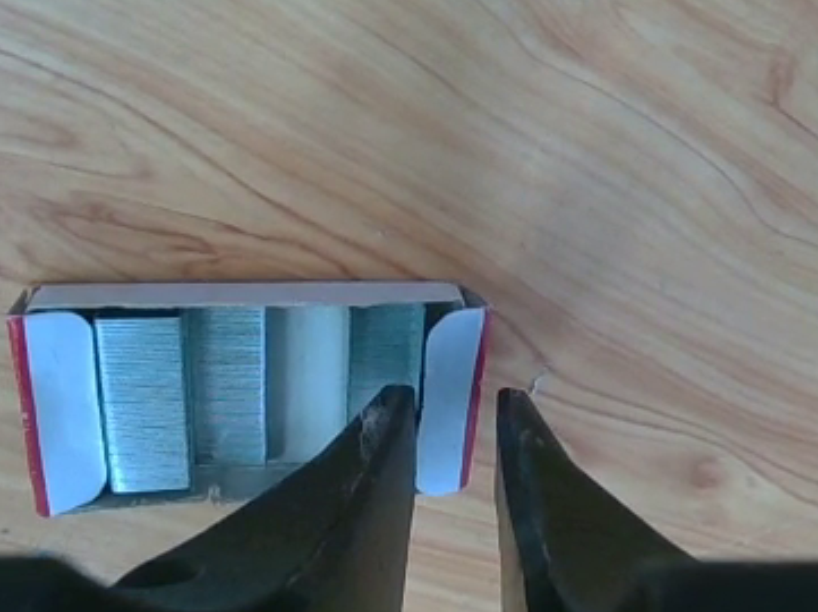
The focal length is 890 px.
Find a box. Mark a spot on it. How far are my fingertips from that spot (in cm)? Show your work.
Where the fingertips would meet: pixel (453, 407), depth ≈ 14.9 cm
Box: pixel (164, 388), depth ≈ 13.6 cm
Ahead = object depth - fingertip depth = 13.6 - 14.9 = -1.3 cm
Right of the fingertips ≈ -4.4 cm
Down from the fingertips ≈ -0.4 cm
Distance = √(ahead² + right² + down²) = √((-1.3)² + (-4.4)² + (-0.4)²) = 4.6 cm
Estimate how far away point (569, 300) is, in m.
0.159
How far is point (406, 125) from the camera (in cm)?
13.7
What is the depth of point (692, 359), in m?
0.172
